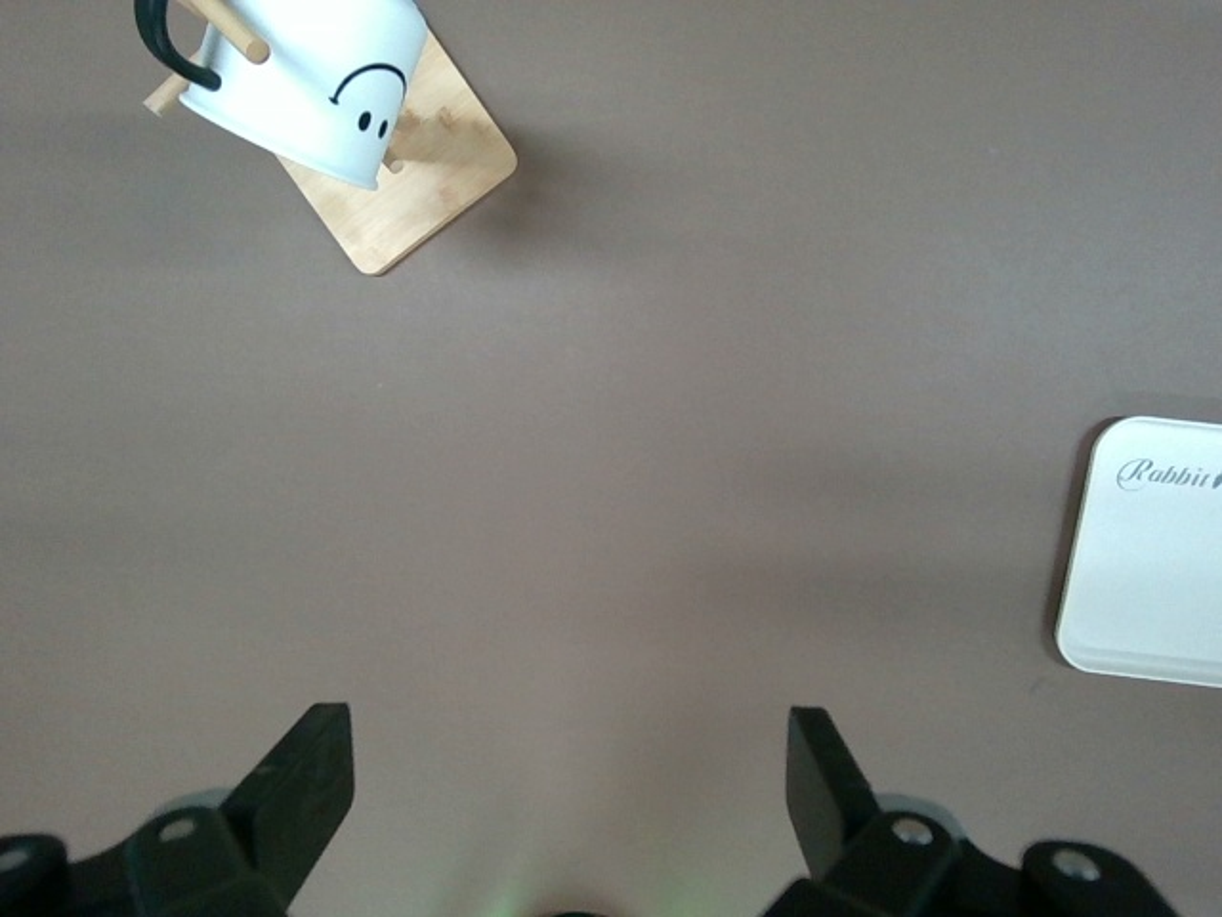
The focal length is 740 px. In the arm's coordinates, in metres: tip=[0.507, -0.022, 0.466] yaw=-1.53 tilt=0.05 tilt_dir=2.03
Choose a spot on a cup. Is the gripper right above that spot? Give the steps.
Cup: pixel (319, 106)
Going straight down, the gripper lands at: (632, 478)
Error right in the picture: about -0.120 m
Error up in the picture: about 0.200 m
Picture right, in the arm's axes = (cos(yaw), sin(yaw)) = (cos(-1.53), sin(-1.53)) = (0.041, -0.999)
Picture up, in the arm's axes = (-sin(yaw), cos(yaw)) = (0.999, 0.041)
Move = error right * picture right + error up * picture up = -0.120 * (0.041, -0.999) + 0.200 * (0.999, 0.041) = (0.195, 0.128) m
New position = tip + move = (0.507, -0.022) + (0.195, 0.128) = (0.702, 0.106) m
Length of the move = sqrt(0.195^2 + 0.128^2) = 0.233 m
Lined up (within 0.02 m)? 0.233 >= 0.02, so no
